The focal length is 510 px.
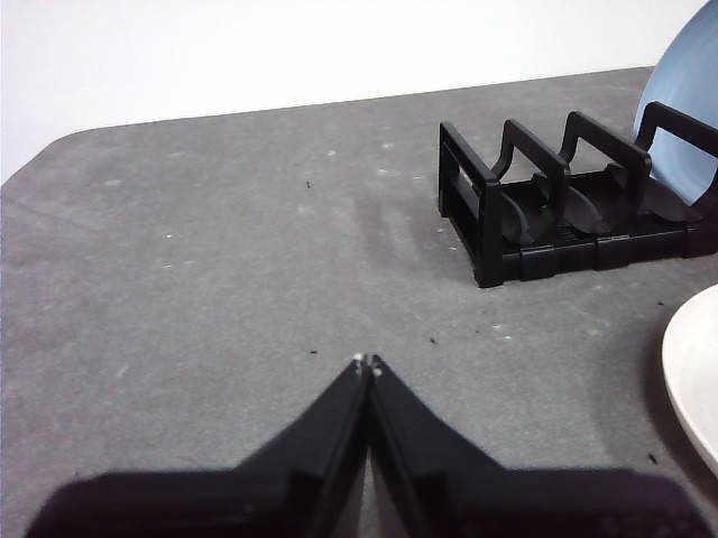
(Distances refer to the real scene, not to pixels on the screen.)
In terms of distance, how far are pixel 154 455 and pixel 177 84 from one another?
577 mm

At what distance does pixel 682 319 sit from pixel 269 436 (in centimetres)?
22.1

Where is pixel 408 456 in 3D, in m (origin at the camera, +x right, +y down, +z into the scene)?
(0.007, 0.030, 0.082)

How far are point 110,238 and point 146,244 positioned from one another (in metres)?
0.040

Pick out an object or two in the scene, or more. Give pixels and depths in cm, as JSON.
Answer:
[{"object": "plate", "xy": [689, 371], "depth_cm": 25.2}]

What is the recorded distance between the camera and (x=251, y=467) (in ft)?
0.254

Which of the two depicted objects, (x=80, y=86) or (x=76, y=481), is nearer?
(x=76, y=481)

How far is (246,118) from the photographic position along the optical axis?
69.4 centimetres

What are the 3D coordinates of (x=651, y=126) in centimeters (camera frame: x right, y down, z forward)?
(22.6, -11.5, 40.8)

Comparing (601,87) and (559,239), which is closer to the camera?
(559,239)

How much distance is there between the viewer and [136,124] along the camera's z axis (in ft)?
2.324

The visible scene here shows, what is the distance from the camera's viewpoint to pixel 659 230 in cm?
35.1

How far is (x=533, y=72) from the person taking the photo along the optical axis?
0.749 metres

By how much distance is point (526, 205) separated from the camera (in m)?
0.410

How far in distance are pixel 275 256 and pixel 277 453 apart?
12.73 inches

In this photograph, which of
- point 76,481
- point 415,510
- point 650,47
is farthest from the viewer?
point 650,47

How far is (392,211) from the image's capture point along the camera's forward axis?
0.448 metres

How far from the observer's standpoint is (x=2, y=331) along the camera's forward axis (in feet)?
1.133
